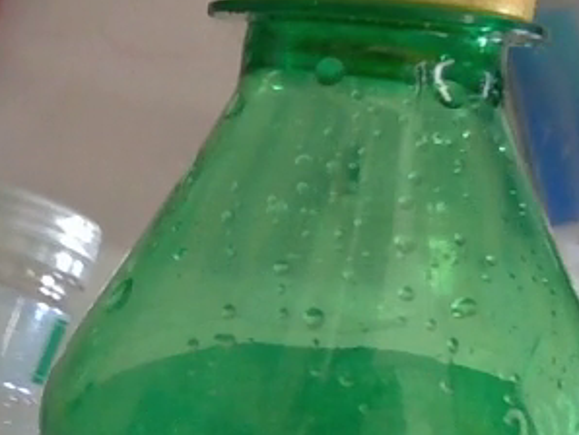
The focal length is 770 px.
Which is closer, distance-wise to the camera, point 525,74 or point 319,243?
point 319,243

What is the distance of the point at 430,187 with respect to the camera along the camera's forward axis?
6.4 cm

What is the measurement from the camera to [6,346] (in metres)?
0.199

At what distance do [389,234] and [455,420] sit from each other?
0.016 meters

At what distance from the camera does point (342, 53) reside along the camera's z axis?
0.213 ft

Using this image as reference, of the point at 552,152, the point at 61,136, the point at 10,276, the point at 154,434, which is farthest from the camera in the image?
the point at 552,152

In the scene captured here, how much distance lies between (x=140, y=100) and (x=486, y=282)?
0.217 meters

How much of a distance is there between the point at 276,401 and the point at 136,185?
21.0 cm

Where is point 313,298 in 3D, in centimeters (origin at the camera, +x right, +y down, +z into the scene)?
(0.2, 0.6, 6.1)

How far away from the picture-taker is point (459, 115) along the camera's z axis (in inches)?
2.61

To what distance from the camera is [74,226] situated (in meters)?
0.212

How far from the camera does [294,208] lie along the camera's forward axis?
6.4cm

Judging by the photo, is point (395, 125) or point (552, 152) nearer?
point (395, 125)

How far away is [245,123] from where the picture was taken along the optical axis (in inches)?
2.72

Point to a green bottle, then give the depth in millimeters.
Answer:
(339,350), 59 millimeters

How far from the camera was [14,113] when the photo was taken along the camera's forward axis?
0.252 m

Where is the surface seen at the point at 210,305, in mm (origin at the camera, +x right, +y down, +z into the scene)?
(-6, 7, 63)
